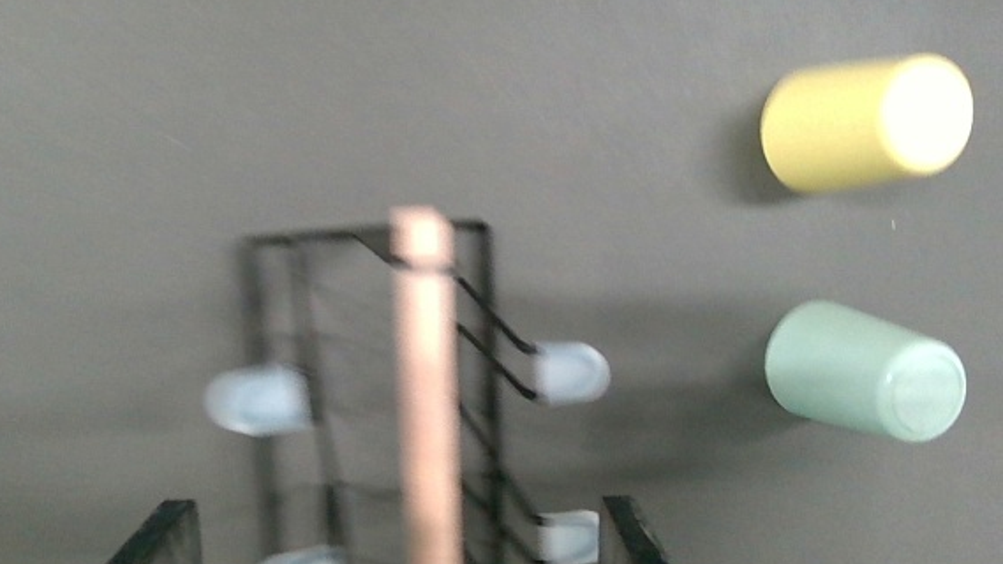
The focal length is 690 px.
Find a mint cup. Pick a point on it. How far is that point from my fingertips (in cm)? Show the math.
Where the fingertips would meet: at (401, 542), depth ≈ 16.4 cm
Mint cup: at (848, 369), depth ≈ 38.8 cm
Ahead = object depth - fingertip depth = 38.8 - 16.4 = 22.4 cm
Right of the fingertips ≈ 24.1 cm
Down from the fingertips ≈ -1.4 cm
Distance = sqrt(ahead^2 + right^2 + down^2) = sqrt(22.4^2 + 24.1^2 + (-1.4)^2) = 32.9 cm
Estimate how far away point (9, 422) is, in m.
0.35
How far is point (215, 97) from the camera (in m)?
0.35
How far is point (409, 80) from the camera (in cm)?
37.5
